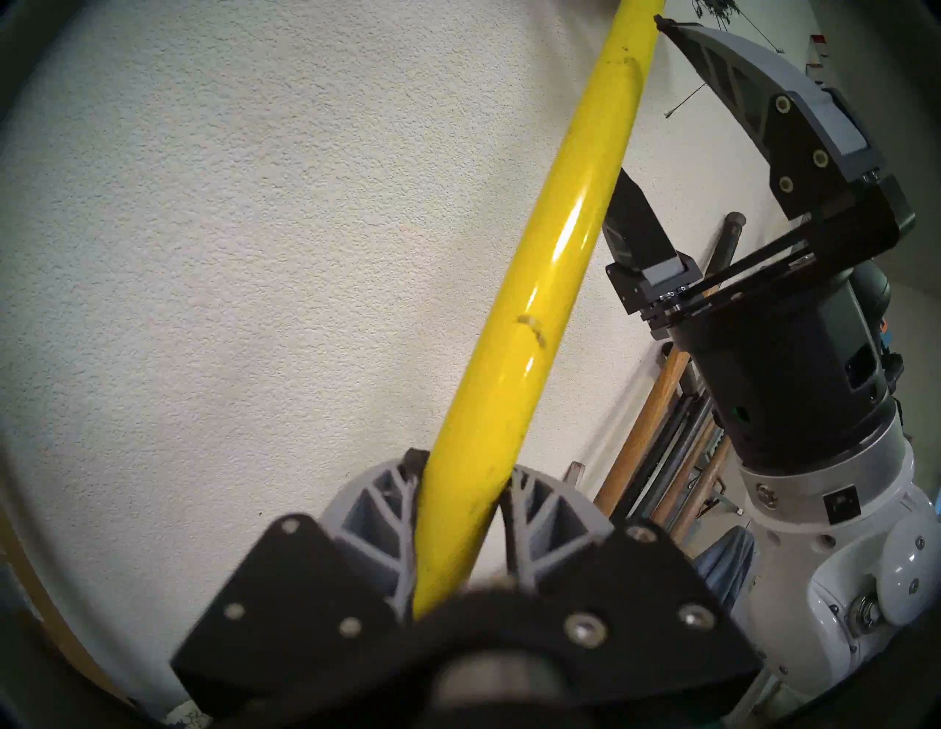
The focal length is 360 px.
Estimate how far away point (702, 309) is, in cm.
14.3
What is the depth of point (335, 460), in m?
0.334
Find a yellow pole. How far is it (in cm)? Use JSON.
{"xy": [478, 444], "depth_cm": 10.3}
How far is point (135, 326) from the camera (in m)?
0.208
